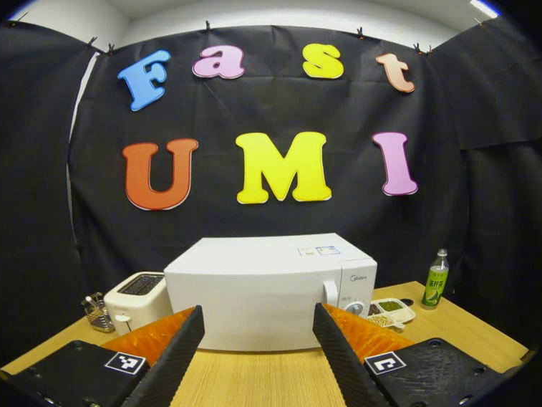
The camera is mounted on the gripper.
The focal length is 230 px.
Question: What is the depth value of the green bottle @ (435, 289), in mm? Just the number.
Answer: 467

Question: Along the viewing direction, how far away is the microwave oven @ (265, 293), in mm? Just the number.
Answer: 378

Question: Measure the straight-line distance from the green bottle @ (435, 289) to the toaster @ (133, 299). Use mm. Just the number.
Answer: 750

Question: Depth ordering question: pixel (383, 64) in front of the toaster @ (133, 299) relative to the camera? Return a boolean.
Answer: False

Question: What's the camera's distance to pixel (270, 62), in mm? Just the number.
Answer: 808

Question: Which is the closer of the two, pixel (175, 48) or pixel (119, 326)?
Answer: pixel (119, 326)

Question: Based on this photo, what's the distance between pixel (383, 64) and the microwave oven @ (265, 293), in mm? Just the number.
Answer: 1192

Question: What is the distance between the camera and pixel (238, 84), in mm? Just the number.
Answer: 805

